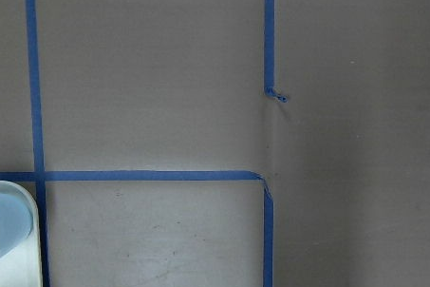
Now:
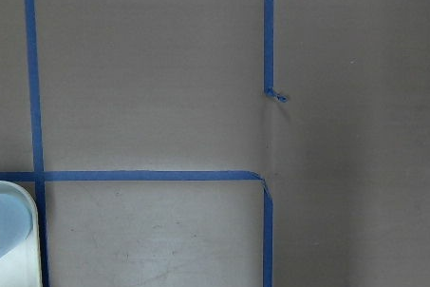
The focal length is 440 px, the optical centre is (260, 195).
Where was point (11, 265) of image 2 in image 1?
[12, 265]
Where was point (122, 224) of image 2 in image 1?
[123, 224]
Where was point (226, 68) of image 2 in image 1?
[227, 68]
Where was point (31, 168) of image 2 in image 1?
[32, 168]
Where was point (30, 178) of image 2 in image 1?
[31, 178]
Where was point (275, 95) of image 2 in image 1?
[276, 95]
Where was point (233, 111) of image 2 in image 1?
[234, 111]
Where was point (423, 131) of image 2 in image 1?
[424, 131]
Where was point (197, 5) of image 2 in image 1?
[198, 5]
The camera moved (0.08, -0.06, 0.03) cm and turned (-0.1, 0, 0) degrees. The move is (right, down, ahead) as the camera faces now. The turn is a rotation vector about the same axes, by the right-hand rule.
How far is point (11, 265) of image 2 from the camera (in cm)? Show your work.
Match in image 1: (12, 265)
Lens distortion: small
Corrected for the turn = (12, 265) rotated by (0.1, 0, 0) degrees = (12, 264)
Disparity in x = 12 - 11 = 1 px, too small to triangulate
Estimated depth: about 47.4 cm
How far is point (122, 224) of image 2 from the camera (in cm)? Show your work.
Match in image 1: (123, 224)
Lens distortion: small
Corrected for the turn = (123, 224) rotated by (0.1, 0, 0) degrees = (123, 223)
Disparity in x = 123 - 122 = 1 px, too small to triangulate
Estimated depth: about 47.0 cm
